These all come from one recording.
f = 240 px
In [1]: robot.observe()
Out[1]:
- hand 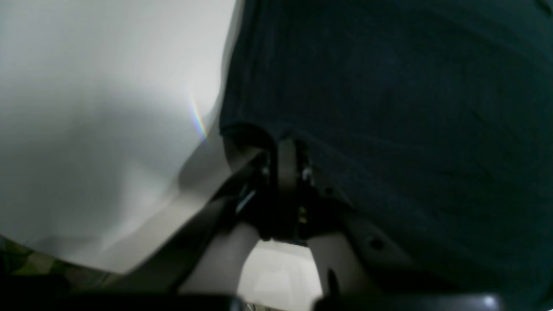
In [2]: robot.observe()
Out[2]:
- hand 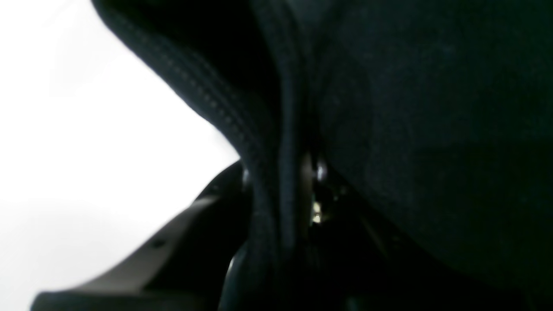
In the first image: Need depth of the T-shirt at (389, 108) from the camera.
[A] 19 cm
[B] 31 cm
A
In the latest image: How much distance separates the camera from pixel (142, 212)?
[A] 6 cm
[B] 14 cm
B
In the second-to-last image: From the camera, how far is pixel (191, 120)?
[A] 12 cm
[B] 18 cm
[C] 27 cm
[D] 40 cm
B
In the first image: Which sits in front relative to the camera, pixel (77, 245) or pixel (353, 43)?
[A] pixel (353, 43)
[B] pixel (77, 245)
B
